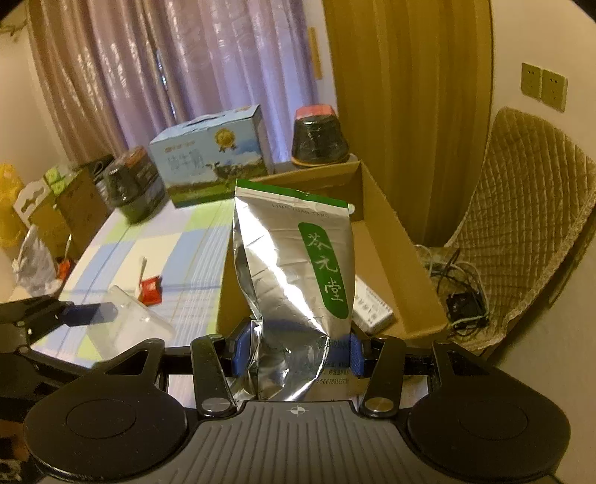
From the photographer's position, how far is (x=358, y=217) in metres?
0.531

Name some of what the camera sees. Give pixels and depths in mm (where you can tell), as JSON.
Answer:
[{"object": "clear box", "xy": [137, 327]}, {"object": "quilted chair", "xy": [528, 222], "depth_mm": 505}, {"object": "silver pouch", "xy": [294, 268], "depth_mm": 121}, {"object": "spoon", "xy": [140, 270], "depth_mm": 545}]

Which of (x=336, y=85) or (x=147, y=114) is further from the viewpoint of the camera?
(x=147, y=114)

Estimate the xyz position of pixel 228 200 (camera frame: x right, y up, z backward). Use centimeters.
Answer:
(-17.6, 14.6, -68.8)

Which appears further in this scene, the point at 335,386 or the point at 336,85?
the point at 336,85

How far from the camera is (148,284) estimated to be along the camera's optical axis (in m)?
0.488

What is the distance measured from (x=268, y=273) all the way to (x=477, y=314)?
0.761m

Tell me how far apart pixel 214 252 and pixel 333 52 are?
57.7cm

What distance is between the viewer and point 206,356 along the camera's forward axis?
0.081 m

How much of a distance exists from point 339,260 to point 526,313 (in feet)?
2.731

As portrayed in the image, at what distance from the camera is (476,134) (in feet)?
2.299

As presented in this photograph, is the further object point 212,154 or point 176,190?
point 176,190

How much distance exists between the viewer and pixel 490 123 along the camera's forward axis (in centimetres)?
65.4

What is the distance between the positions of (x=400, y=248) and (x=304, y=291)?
25.0 centimetres

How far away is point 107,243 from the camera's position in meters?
0.659

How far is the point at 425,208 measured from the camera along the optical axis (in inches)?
35.82

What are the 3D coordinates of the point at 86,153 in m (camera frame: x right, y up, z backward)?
(-1.543, 0.762, -1.502)

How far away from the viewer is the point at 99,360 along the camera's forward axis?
0.386 m
